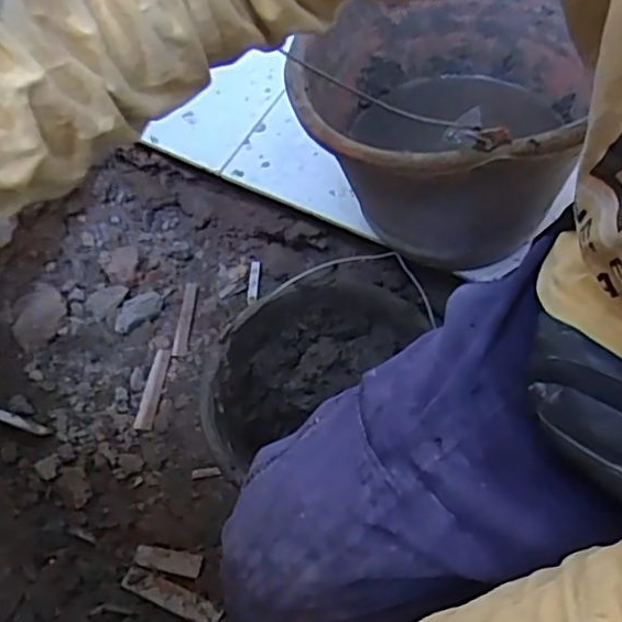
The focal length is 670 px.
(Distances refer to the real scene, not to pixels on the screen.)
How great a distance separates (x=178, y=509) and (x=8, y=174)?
0.572 metres

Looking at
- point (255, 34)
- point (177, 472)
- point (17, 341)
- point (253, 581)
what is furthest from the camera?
point (17, 341)

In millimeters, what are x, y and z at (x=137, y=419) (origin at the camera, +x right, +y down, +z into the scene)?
(-210, 134, 822)

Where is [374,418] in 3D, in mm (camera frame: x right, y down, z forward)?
(43, 73, 446)

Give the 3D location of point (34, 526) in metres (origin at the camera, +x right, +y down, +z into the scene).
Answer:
(-0.310, 0.244, 0.756)

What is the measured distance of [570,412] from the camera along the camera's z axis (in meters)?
0.380

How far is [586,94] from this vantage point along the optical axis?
0.645 meters

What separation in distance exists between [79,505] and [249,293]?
1.077 feet

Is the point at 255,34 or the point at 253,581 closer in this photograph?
the point at 255,34

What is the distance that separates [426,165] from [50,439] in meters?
0.566

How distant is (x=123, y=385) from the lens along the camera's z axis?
0.849 m

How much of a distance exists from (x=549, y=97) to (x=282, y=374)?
1.302ft

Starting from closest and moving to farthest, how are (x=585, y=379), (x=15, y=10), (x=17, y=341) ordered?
(x=15, y=10), (x=585, y=379), (x=17, y=341)

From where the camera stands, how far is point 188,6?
299 millimetres

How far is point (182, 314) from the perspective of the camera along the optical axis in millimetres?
890

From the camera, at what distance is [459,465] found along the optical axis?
0.424m

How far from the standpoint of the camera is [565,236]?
1.616 feet

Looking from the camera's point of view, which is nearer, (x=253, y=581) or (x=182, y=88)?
(x=182, y=88)

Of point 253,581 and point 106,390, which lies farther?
point 106,390

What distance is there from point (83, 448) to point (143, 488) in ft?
0.301

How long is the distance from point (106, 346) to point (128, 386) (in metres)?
0.066

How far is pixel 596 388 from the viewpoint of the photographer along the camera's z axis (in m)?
0.376

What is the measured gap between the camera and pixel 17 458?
800 millimetres
